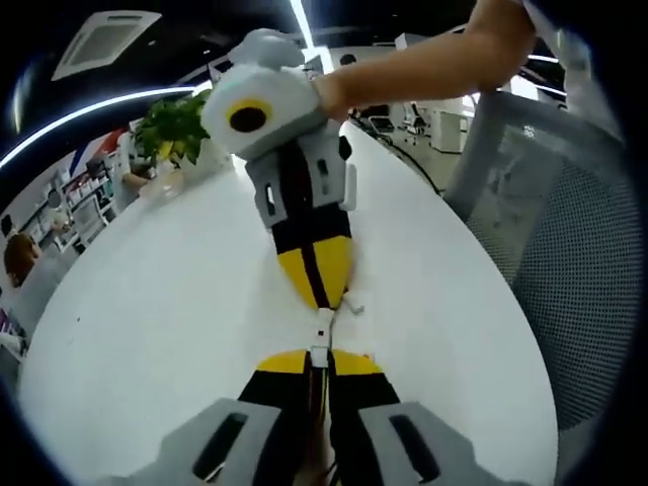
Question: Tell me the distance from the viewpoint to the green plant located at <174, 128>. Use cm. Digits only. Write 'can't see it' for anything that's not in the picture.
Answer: 44.1

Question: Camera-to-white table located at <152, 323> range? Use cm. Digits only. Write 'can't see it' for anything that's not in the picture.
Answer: 16.3

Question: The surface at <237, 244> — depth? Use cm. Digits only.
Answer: 24.5

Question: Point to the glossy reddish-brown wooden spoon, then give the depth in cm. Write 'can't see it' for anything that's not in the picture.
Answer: can't see it

